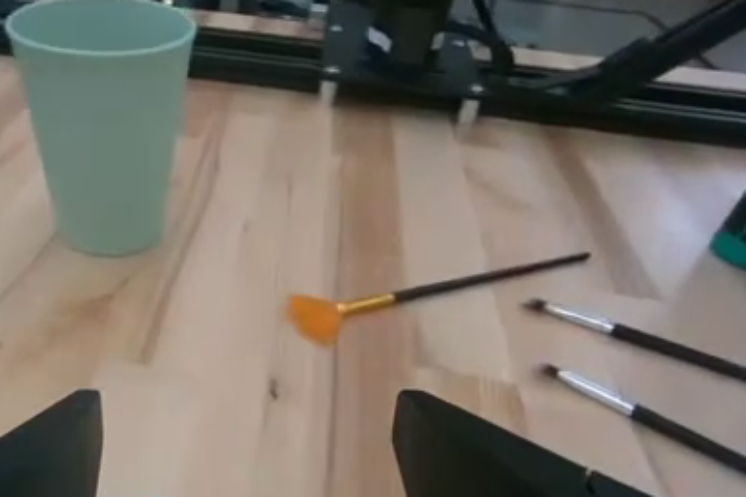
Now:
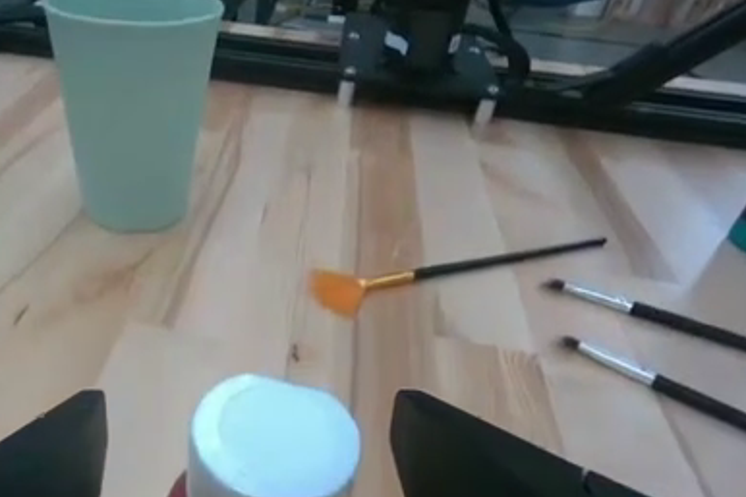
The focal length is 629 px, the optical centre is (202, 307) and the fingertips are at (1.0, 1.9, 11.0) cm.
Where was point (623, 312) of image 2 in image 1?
[604, 334]
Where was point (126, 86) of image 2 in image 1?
[96, 116]
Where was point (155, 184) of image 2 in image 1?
[130, 208]
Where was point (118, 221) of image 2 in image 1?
[94, 245]
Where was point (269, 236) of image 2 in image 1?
[248, 257]
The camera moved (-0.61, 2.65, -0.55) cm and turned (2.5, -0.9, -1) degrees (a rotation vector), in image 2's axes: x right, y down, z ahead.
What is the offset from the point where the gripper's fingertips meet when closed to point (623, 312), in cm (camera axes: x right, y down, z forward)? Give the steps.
Same point in image 1: (604, 334)
Lens distortion: small
With the camera's turn undone = (604, 334) rotated by (-2.5, 0.9, 1) degrees = (619, 369)
Disparity in y = 369 - 312 = 57 px
Pixels from centre = 369 - 307 = 62 px
Depth = (focal length * move down - pixels from centre * move ahead) / disparity = (629 * 2.65 - 62 * (-0.55)) / 57 = (1666.85 - (-34.1)) / 57 = 1700.95 / 57 = 29.8 cm
Right of the camera ~ 20.2 cm
Down from the camera ~ 0.2 cm
From the fingertips = (right, down, depth) - fingertips = (20.2, 0.2, 29.8) - (1.0, 1.9, 11.0) = (19.2, -1.7, 18.8) cm
Between the fingers? no
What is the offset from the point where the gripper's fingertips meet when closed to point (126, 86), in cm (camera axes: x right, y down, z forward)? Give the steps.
Same point in image 1: (96, 116)
Lens distortion: small
With the camera's turn undone = (96, 116) rotated by (-2.5, 0.9, 1) degrees = (110, 144)
Disparity in y = 144 - 86 = 58 px
Pixels from centre = 144 - 307 = -163 px
Depth = (focal length * move down - pixels from centre * move ahead) / disparity = (629 * 2.65 - (-163) * (-0.55)) / 58 = (1666.85 - 89.65) / 58 = 1577.2 / 58 = 27.2 cm
Right of the camera = (x - centre x) * depth / focal length = (126 - 202) * 27.2 / 629 = -3.3 cm
Down from the camera = (y - centre y) * depth / focal length = (86 - 307) * 27.2 / 629 = -9.6 cm
From the fingertips = (right, down, depth) - fingertips = (-3.3, -9.6, 27.2) - (1.0, 1.9, 11.0) = (-4.3, -11.5, 16.2) cm
Between the fingers? no
